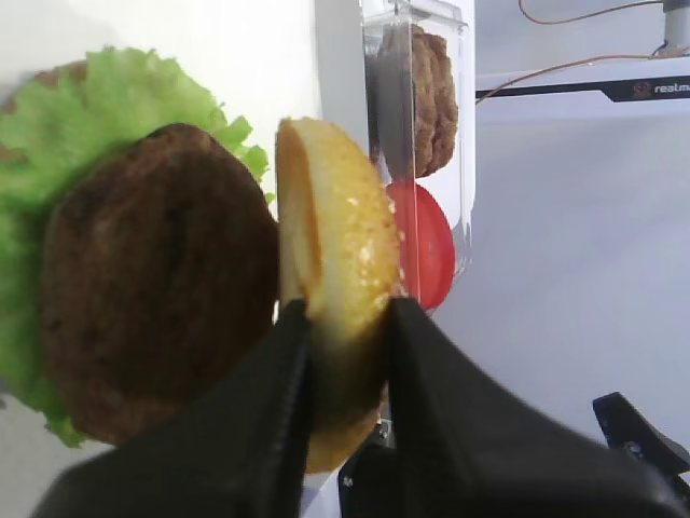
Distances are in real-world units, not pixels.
> Tell me how far it is between the spot at pixel (380, 455) and the spot at pixel (140, 381).
343 mm
> What's the z-distance of the spot at pixel (96, 230) from the camera?
124 mm
> Need the farther of the spot at pixel (380, 455) and the spot at pixel (140, 381) from the camera.
The spot at pixel (380, 455)
> If I drew a straight line from the spot at pixel (480, 501) to the spot at pixel (412, 411), how long would it be?
41 mm
> What depth does the camera see the spot at pixel (47, 449) at?
158 mm
> Find the depth of the spot at pixel (412, 411).
90 mm
> Any idea how far the spot at pixel (96, 230) is from the spot at pixel (668, 446)?
405 mm
